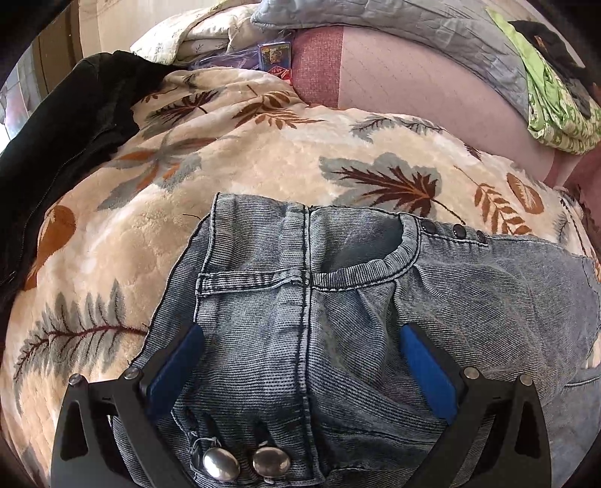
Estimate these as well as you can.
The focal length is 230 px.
Input: Seen from the camera, which is farther off, the cream leaf-print blanket at column 262, row 158 or the jeans at column 338, row 300?
A: the cream leaf-print blanket B: the jeans
Output: A
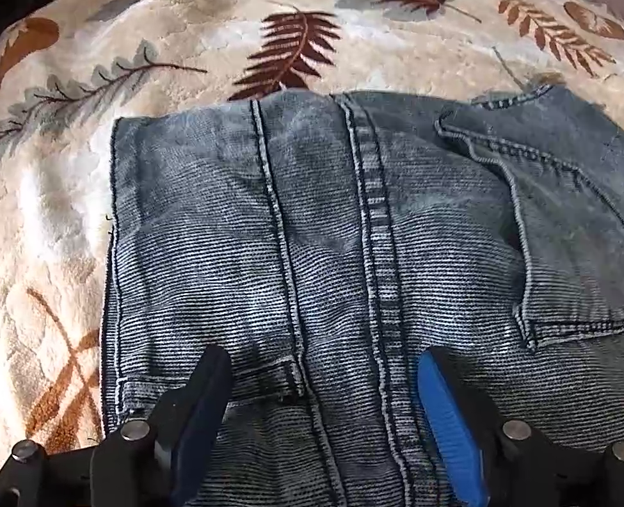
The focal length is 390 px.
Input: Seen from the camera, which is farther off, the point at column 361, row 413 or the leaf-print blanket at column 3, row 230?
A: the leaf-print blanket at column 3, row 230 B: the point at column 361, row 413
Output: A
